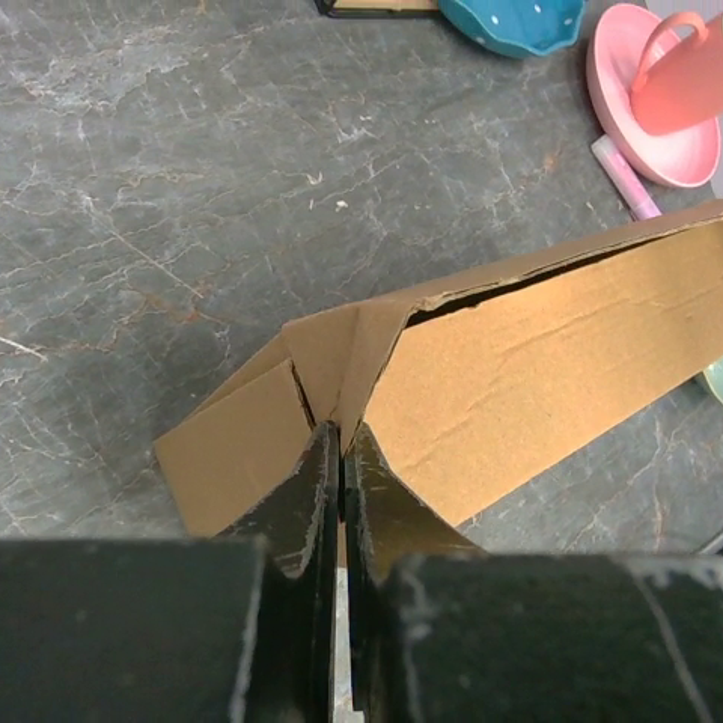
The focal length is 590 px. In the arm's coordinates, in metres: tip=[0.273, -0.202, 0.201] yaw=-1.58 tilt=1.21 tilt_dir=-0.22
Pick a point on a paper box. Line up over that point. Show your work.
Paper box: pixel (538, 377)
Spot straight below the gripper: (209, 474)
Gap right in the image: about 0.079 m
Gap up in the image: about 0.026 m
Image right, in the arm's axes = (cos(yaw), sin(yaw)) = (cos(-1.58), sin(-1.58)) = (-0.009, -1.000)
Image up, in the arm's axes = (-sin(yaw), cos(yaw)) = (1.000, -0.009)
Move = gap right * image right + gap up * image up = 0.079 * (-0.009, -1.000) + 0.026 * (1.000, -0.009) = (0.025, -0.079) m
New position = tip + move = (0.273, -0.202) + (0.025, -0.079) = (0.298, -0.281) m
Distance to move = sqrt(0.025^2 + (-0.079)^2) = 0.083 m
Lined up already (within 0.02 m)? 0.083 >= 0.02, so no
